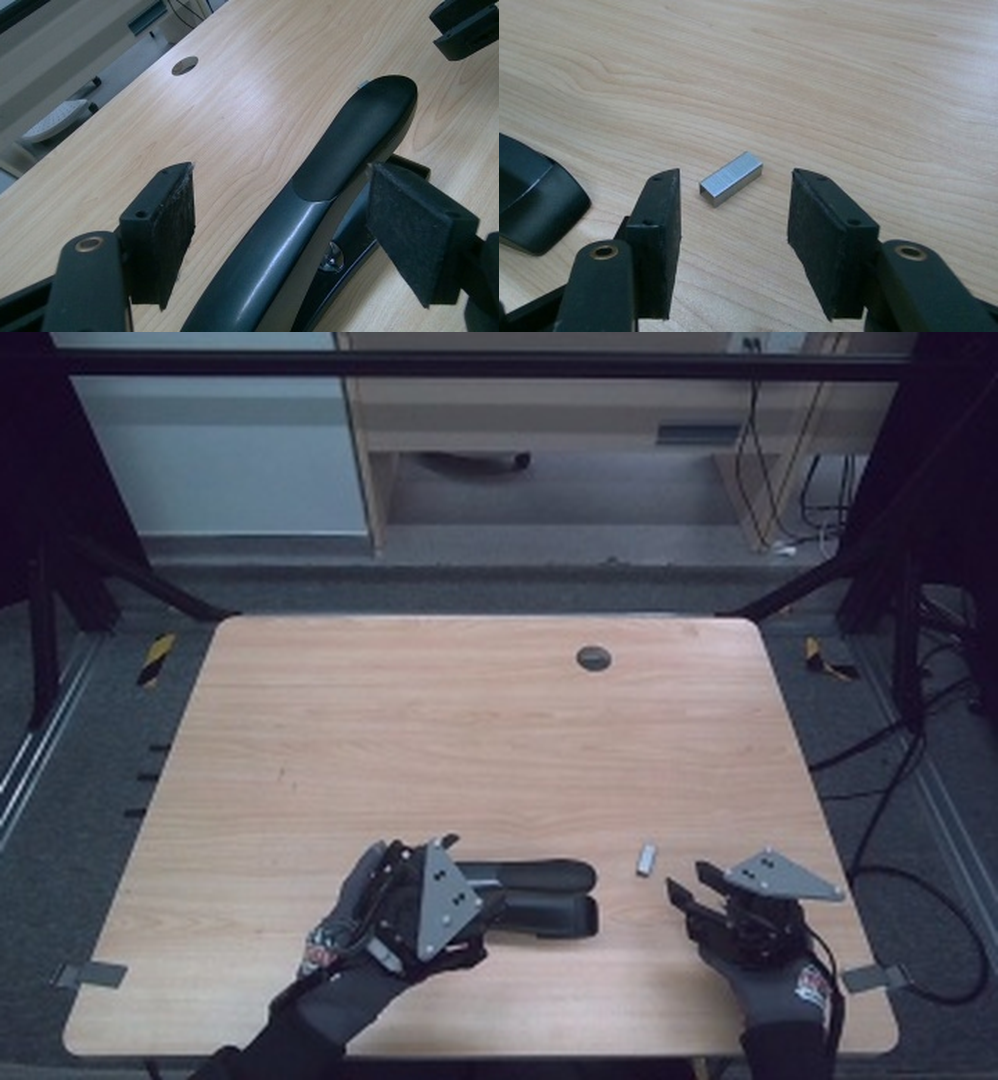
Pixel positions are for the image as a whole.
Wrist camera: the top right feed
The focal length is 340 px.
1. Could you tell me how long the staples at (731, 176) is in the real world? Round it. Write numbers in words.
four centimetres
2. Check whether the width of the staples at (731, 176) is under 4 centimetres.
yes
